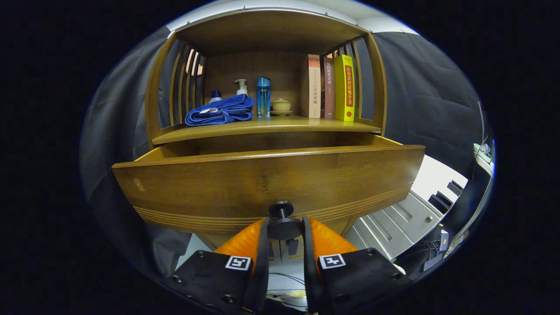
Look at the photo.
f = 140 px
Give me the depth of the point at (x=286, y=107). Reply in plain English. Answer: From the viewpoint of this photo, the point at (x=286, y=107) is 20.2 inches away.
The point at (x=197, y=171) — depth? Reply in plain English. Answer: The point at (x=197, y=171) is at a depth of 4.6 inches.
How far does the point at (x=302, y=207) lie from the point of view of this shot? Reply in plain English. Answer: The scene depth at the point at (x=302, y=207) is 6.1 inches.
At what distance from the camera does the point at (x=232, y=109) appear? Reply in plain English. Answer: Along the camera's viewing axis, the point at (x=232, y=109) is 13.3 inches out.
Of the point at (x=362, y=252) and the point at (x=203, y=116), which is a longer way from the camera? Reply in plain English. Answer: Depth comparison of the point at (x=362, y=252) and the point at (x=203, y=116): the farther is the point at (x=203, y=116).
